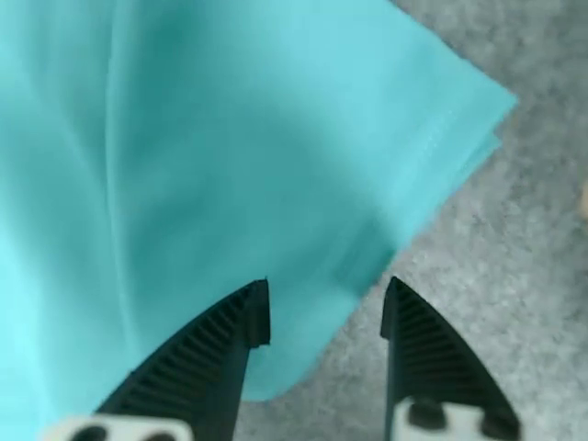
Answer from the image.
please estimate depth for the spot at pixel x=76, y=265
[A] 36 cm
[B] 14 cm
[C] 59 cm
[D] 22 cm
[B]
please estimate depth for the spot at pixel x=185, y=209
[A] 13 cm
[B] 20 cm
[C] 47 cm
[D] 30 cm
[A]
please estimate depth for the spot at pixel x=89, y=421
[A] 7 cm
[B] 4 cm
[A]
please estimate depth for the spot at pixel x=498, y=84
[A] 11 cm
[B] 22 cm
[A]
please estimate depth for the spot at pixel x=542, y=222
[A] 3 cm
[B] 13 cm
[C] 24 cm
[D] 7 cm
[B]
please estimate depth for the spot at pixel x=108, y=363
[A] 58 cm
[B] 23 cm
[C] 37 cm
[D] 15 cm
[D]
